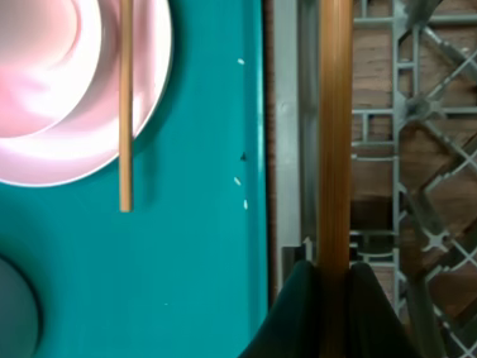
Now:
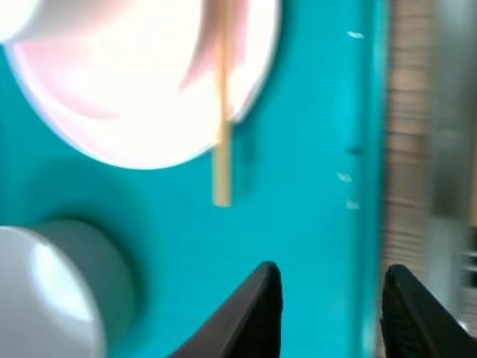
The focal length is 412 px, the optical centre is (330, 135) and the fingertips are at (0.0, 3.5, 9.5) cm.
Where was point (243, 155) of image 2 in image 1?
[146, 168]
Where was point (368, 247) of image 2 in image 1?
[260, 241]
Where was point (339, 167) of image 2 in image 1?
[233, 173]
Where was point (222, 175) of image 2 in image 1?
[124, 184]
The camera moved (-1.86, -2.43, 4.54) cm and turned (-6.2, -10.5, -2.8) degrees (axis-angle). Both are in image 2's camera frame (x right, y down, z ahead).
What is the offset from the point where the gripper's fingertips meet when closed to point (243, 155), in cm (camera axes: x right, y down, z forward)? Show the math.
Match in image 1: (146, 168)
Lens distortion: small
Corrected for the turn = (146, 168) rotated by (6.2, 10.5, 2.8) degrees = (231, 116)
Disparity in y = 116 - 155 = -39 px
Pixels from centre = 116 - 135 = -19 px
Depth = (focal length * move down - pixels from centre * move ahead) / disparity = (412 * (-2.43) - (-19) * 4.54) / (-39) = (-1001.16 - (-86.26)) / (-39) = -914.9 / (-39) = 23.5 cm
Right of the camera = (x - centre x) * depth / focal length = (243 - 330) * 23.5 / 412 = -5.0 cm
Down from the camera = (y - centre y) * depth / focal length = (155 - 135) * 23.5 / 412 = 1.1 cm
Offset = (right, down, depth) - fingertips = (-5.0, 1.1, 23.5) - (0.0, 3.5, 9.5) = (-5.0, -2.4, 14.0) cm
Is that point where the fingertips would close? no
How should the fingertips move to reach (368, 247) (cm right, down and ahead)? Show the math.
Match in image 1: (260, 241)
Lens distortion: small
Corrected for the turn = (260, 241) rotated by (6.2, 10.5, 2.8) degrees = (333, 192)
Disparity in y = 192 - 247 = -55 px
Pixels from centre = 192 - 135 = 57 px
Depth = (focal length * move down - pixels from centre * move ahead) / disparity = (412 * (-2.43) - 57 * 4.54) / (-55) = (-1001.16 - 258.78) / (-55) = -1259.94 / (-55) = 22.9 cm
Right of the camera = (x - centre x) * depth / focal length = (368 - 330) * 22.9 / 412 = 2.1 cm
Down from the camera = (y - centre y) * depth / focal length = (247 - 135) * 22.9 / 412 = 6.2 cm
Offset = (right, down, depth) - fingertips = (2.1, 6.2, 22.9) - (0.0, 3.5, 9.5) = (2.1, 2.7, 13.4) cm
Is that point where the fingertips would close? no
